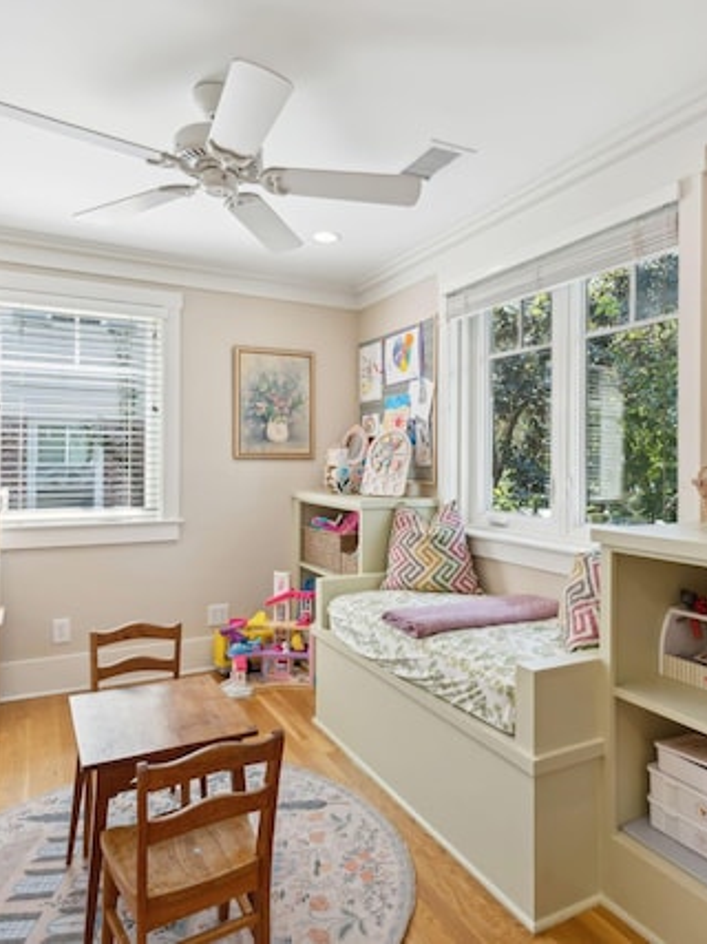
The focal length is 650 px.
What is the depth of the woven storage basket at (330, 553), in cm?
383.4
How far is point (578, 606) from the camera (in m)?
2.173
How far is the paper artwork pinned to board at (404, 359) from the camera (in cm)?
385.9
